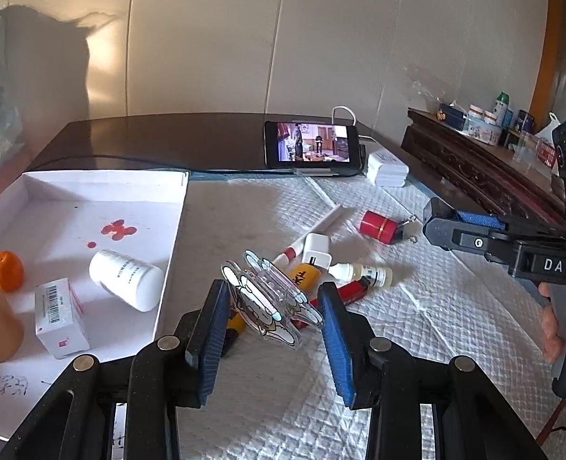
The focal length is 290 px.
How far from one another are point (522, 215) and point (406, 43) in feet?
2.084

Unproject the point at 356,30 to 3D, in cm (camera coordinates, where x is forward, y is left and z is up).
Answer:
(68.2, -22.2, 58.0)

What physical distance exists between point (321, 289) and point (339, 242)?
0.684ft

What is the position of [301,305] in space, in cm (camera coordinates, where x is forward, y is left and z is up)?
(11.0, -0.7, -2.9)

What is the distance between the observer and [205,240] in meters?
0.287

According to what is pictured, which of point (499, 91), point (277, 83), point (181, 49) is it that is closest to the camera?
point (181, 49)

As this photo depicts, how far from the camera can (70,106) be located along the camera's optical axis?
566 millimetres

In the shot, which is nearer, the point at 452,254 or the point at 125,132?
the point at 452,254

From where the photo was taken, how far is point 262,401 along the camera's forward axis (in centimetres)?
16.4

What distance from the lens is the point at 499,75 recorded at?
2.939 feet

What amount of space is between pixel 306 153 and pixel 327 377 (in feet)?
1.072

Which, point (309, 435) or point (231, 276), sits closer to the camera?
point (231, 276)

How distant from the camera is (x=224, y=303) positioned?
0.337ft

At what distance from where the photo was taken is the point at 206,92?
68.5 cm

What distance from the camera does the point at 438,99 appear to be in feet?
2.958

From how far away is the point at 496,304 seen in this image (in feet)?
0.855

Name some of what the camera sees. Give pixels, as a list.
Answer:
- clear acrylic charm (264, 304)
- white tray (163, 253)

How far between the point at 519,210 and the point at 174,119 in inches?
35.34
